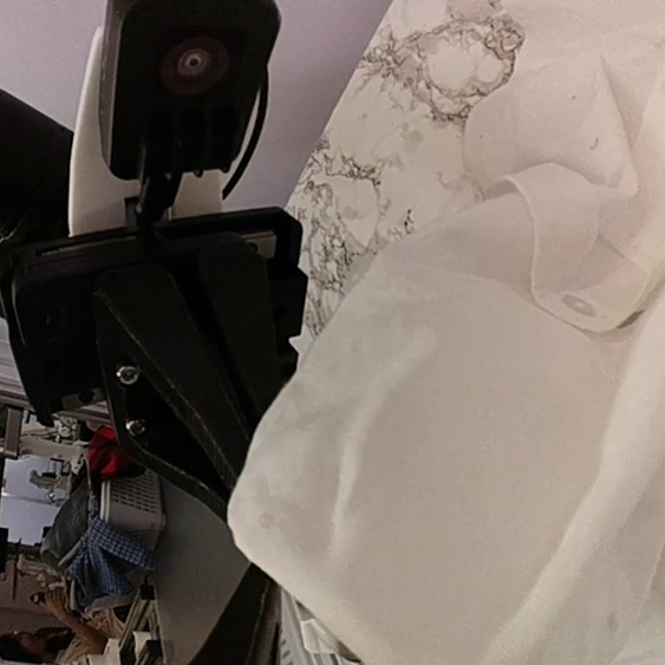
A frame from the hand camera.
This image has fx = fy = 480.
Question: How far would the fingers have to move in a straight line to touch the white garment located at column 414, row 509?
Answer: 3.5 centimetres

